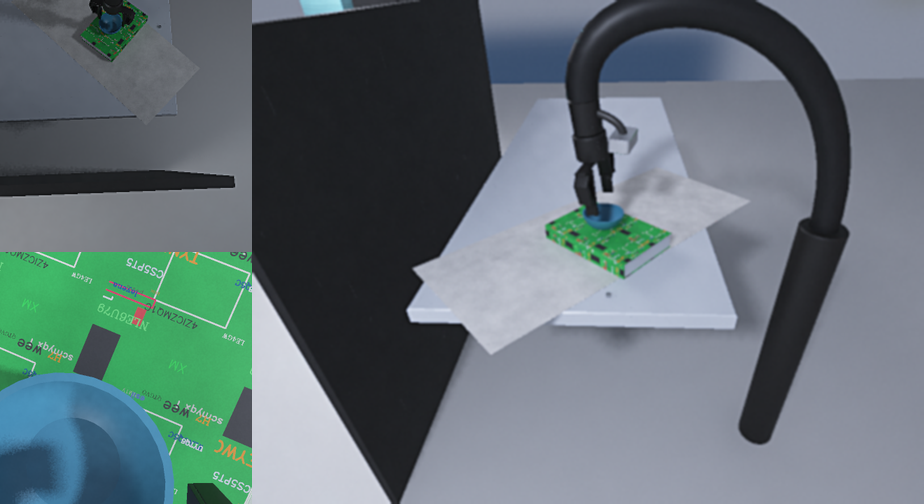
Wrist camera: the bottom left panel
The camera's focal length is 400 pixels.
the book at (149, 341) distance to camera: 0.17 metres.
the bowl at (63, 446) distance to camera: 0.17 metres.
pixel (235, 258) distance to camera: 0.17 metres.
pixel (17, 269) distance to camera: 0.17 metres.
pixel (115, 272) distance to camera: 0.17 metres.
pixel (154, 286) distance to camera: 0.17 metres.
